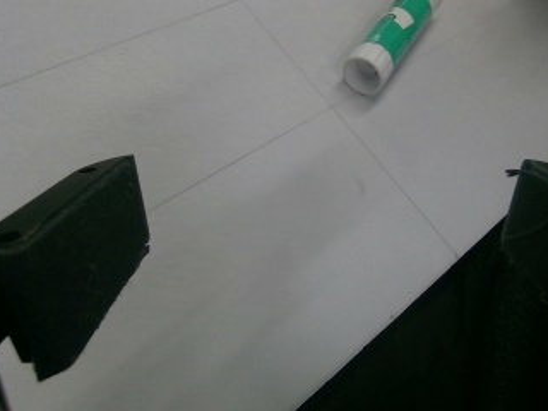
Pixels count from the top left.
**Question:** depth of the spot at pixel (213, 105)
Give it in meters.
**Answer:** I'd estimate 0.199 meters.

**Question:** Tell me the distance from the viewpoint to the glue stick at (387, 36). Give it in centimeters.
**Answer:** The camera is 20.2 centimeters from the glue stick at (387, 36).

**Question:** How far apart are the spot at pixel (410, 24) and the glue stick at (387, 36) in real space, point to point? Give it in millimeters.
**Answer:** Somewhere around 21 millimeters.

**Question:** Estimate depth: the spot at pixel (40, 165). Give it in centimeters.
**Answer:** Roughly 17.4 centimeters.

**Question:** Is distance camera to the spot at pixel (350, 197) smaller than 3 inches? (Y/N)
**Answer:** N

